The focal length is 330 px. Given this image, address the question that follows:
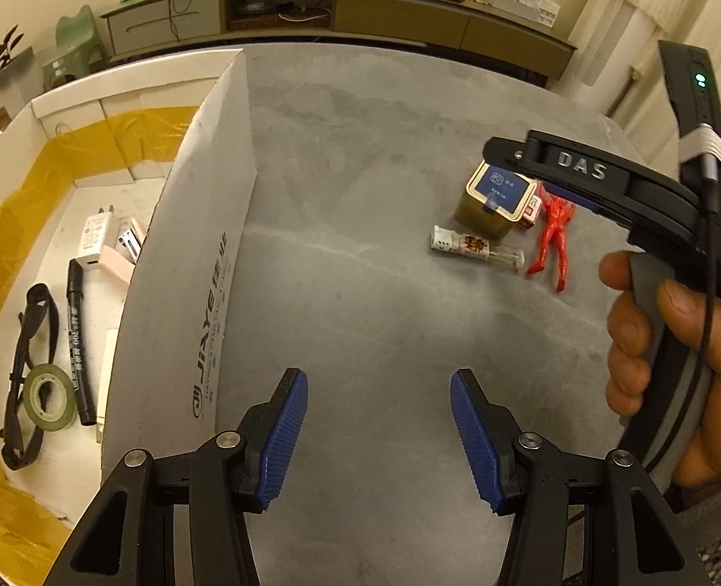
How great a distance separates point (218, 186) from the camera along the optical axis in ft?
0.53

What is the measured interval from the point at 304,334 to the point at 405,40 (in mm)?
1483

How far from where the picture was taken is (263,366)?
198 mm

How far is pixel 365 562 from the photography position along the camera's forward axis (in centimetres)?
14.8

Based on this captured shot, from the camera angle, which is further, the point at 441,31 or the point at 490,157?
the point at 441,31

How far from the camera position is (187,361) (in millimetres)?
130

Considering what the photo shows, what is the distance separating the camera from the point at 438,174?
0.972 ft

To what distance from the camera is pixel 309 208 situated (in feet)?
0.85

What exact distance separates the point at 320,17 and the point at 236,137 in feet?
4.70

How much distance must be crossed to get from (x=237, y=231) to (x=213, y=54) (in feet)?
0.42

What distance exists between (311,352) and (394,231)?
0.12 m

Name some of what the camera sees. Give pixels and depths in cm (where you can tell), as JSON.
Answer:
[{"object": "grey table", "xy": [370, 160], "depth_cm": 29.3}, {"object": "black marker", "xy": [81, 342]}, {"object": "white cardboard box", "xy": [193, 278], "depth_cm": 13.6}, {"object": "tin", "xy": [495, 195], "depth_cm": 22.1}, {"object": "tape roll", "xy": [48, 404]}, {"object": "white charger", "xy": [99, 227], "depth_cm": 20.2}]

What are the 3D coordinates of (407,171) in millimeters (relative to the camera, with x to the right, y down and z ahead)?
(43, -114, 293)

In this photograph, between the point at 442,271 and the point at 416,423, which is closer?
the point at 416,423

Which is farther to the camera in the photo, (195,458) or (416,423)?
(416,423)

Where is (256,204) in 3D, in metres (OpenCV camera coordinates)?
(-0.086, -0.072, 0.255)

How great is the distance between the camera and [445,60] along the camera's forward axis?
447mm

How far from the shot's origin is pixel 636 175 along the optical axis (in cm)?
8.7
